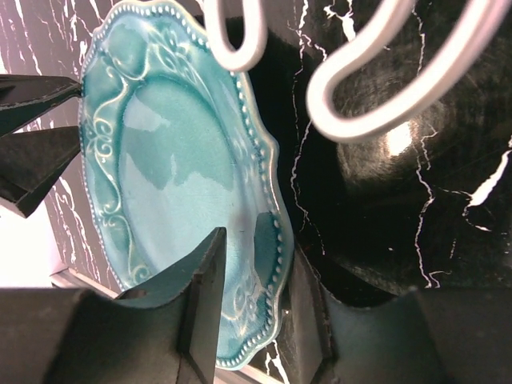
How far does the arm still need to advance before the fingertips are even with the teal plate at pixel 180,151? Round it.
0.05 m.
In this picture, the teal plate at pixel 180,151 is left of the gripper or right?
Left.
